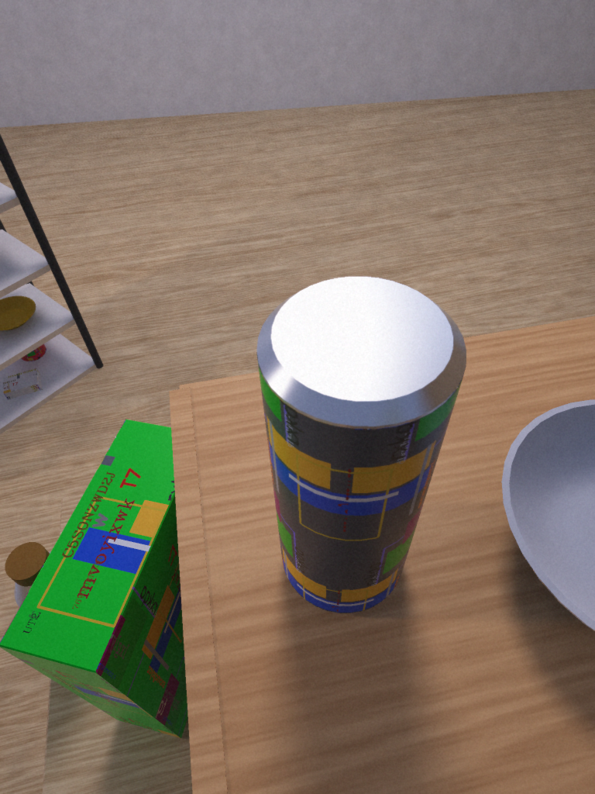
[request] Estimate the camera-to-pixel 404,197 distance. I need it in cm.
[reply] Somewhere near 216.1 cm.
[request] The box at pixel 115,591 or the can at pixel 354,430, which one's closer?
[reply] Going with the can.
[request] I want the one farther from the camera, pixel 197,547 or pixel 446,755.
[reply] The farther one is pixel 197,547.
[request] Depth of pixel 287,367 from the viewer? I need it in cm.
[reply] Estimated at 12.5 cm.
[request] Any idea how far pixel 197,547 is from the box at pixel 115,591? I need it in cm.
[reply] Roughly 9.4 cm in a straight line.
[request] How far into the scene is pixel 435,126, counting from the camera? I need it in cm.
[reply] The camera is 257.7 cm from pixel 435,126.
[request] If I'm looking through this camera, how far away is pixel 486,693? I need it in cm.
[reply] 19.8 cm from the camera.
